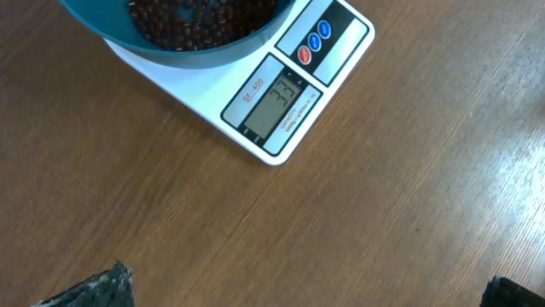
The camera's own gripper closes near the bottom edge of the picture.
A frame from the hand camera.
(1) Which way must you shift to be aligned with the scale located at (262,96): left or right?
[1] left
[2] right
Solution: 1
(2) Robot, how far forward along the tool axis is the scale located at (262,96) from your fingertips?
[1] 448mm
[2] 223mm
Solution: 2
